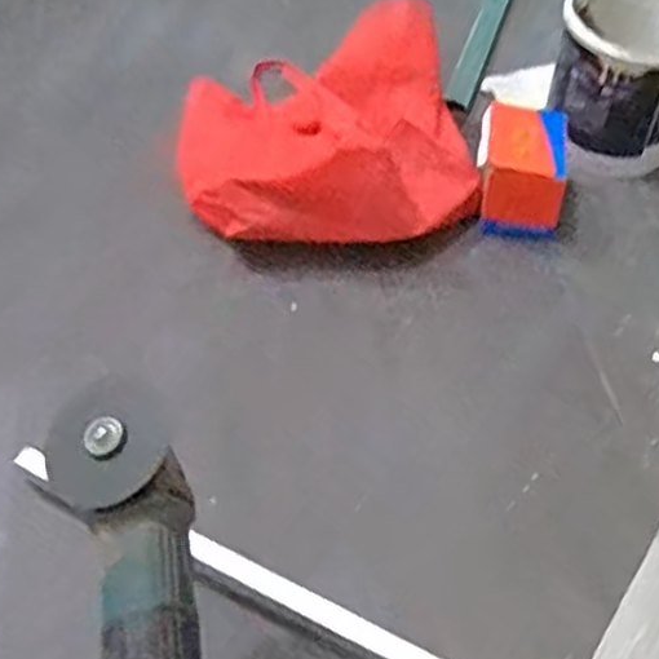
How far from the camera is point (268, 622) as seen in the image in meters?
0.764

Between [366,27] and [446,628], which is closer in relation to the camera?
[446,628]

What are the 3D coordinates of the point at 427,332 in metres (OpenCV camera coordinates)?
(0.110, 0.003, 1.001)

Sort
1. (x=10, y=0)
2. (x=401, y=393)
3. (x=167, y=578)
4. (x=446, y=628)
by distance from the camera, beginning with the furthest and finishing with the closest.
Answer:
1. (x=10, y=0)
2. (x=401, y=393)
3. (x=446, y=628)
4. (x=167, y=578)

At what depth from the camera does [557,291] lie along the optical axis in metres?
0.997

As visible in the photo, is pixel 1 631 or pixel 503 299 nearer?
pixel 1 631

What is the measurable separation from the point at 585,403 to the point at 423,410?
0.560ft

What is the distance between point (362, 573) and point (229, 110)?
61.1 centimetres

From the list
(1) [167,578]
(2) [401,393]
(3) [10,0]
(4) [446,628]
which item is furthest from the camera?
(3) [10,0]

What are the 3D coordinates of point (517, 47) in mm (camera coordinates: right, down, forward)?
(277, -416, 1298)

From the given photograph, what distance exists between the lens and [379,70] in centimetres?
103.4

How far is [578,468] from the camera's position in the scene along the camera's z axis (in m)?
0.891

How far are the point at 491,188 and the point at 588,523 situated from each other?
39.9 centimetres

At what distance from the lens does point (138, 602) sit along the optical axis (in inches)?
24.66

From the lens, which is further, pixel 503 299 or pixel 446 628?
pixel 503 299

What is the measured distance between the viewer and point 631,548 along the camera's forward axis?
0.823 meters

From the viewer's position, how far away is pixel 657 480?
33.84 inches

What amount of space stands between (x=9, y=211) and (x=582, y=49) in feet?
2.381

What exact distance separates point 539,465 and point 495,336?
0.516ft

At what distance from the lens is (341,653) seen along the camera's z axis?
2.496 feet

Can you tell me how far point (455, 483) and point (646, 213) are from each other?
429mm

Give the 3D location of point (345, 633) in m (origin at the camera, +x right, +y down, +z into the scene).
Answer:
(0.015, 0.255, 0.766)

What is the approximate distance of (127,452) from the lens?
86.0cm
